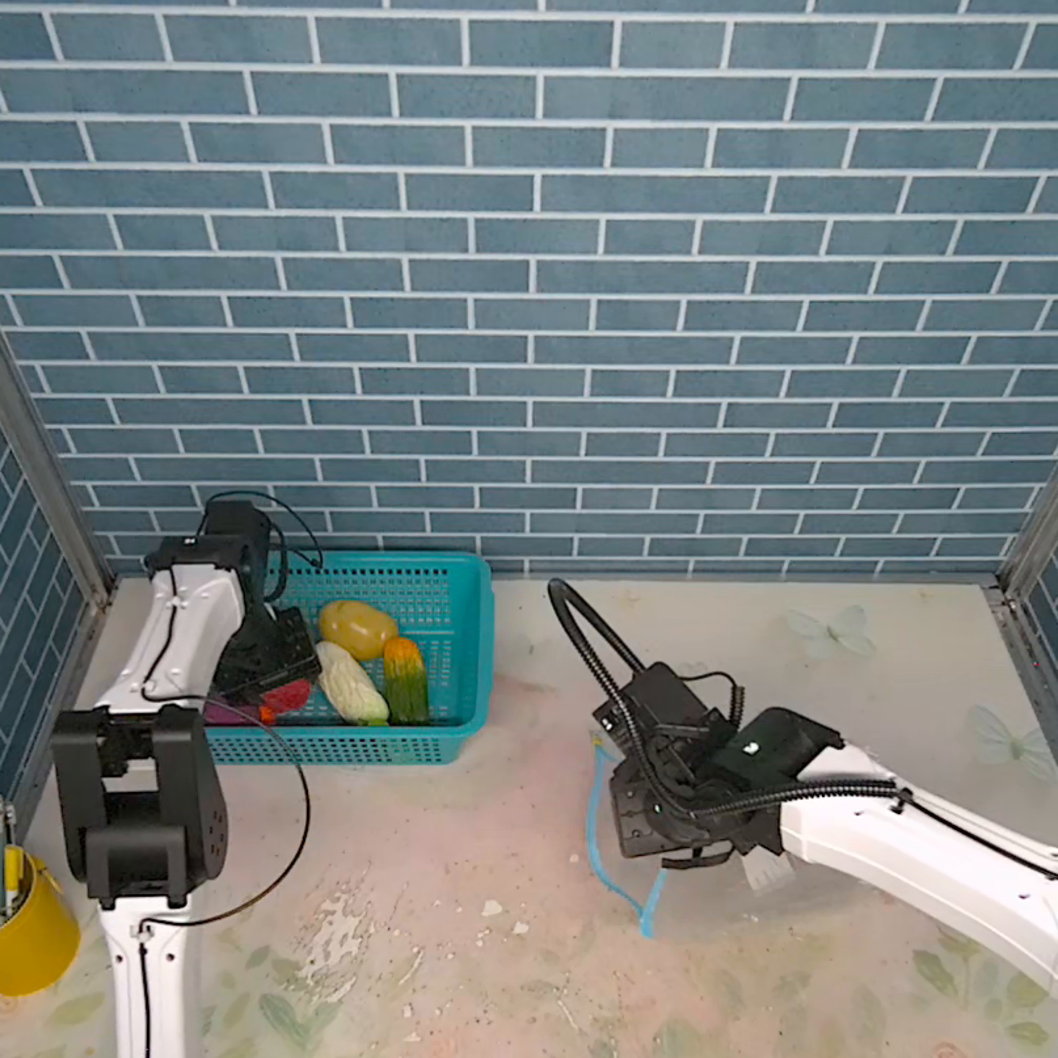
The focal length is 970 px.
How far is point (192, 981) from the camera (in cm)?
67.9
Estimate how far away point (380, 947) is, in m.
0.925
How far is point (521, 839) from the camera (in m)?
1.002
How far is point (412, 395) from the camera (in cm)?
106.6
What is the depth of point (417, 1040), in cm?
87.0
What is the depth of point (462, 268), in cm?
94.5
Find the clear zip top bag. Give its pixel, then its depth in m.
(669, 894), 0.811 m
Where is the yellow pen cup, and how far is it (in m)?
(34, 949), 0.823 m
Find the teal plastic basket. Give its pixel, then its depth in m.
(445, 602), 1.144 m
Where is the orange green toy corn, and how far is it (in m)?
(403, 671), 1.080 m
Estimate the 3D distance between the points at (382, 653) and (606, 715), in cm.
48.5
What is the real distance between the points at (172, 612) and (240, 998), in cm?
38.4
